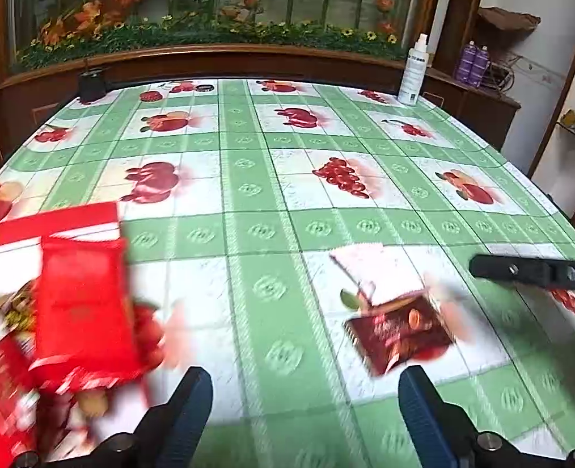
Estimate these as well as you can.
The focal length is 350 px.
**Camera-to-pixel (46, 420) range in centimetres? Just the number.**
12.4

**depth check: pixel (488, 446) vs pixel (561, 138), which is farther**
pixel (561, 138)

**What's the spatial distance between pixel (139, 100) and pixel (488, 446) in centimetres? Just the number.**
68.3

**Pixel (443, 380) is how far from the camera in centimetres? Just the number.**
20.1

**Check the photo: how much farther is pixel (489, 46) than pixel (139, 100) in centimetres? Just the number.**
81.6

